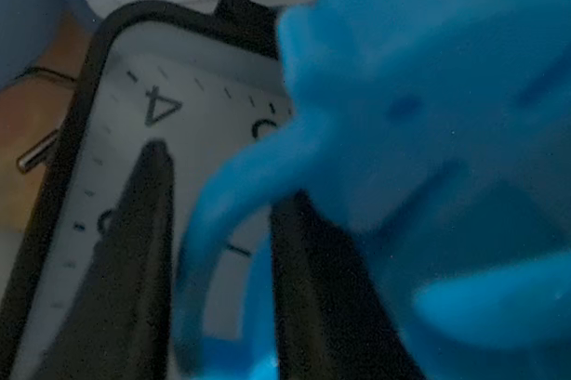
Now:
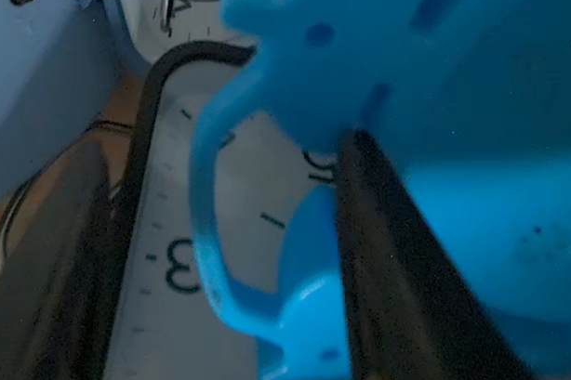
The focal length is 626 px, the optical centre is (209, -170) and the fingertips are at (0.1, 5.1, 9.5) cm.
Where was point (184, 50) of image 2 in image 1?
[141, 8]
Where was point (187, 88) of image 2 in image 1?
[138, 49]
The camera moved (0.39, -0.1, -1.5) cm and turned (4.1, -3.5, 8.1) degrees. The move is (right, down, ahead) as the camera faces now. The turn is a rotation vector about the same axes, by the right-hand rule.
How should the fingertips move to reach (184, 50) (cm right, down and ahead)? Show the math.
Match in image 1: (141, 8)
Lens distortion: small, but non-square pixels can throw off triangulation
Depth ≈ 16.7 cm
Right of the camera ≈ -0.7 cm
Down from the camera ≈ 5.5 cm
Offset = (right, down, depth) - fingertips = (-0.7, 5.5, 16.7) - (0.1, 5.1, 9.5) = (-0.8, 0.4, 7.2) cm
Between the fingers? no
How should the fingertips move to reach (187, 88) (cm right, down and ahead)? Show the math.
Match in image 1: (138, 49)
Lens distortion: small, but non-square pixels can throw off triangulation
Depth ≈ 15.8 cm
Right of the camera ≈ -0.6 cm
Down from the camera ≈ 6.1 cm
Offset = (right, down, depth) - fingertips = (-0.6, 6.1, 15.8) - (0.1, 5.1, 9.5) = (-0.7, 1.0, 6.3) cm
Between the fingers? no
